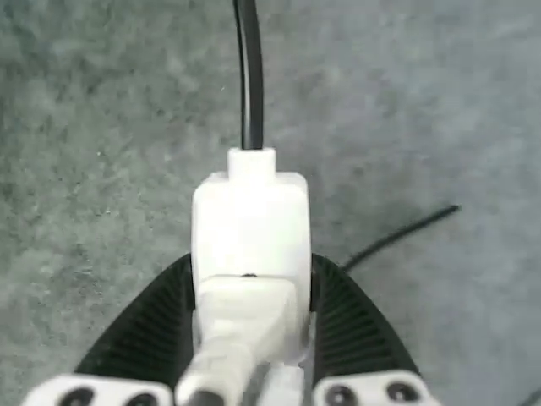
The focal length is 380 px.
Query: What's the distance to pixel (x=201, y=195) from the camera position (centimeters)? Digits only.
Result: 10.7
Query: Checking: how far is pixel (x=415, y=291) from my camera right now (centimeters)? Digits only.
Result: 22.4
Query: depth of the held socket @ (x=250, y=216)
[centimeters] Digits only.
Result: 10.7
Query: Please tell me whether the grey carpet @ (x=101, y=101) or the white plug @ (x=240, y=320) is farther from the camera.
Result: grey carpet
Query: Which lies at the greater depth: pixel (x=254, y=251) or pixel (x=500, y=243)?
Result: pixel (x=500, y=243)
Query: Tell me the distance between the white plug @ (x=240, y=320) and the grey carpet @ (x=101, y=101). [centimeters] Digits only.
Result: 11.2
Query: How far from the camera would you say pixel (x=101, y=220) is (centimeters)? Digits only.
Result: 17.0
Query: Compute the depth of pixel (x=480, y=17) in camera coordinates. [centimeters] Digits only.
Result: 18.9
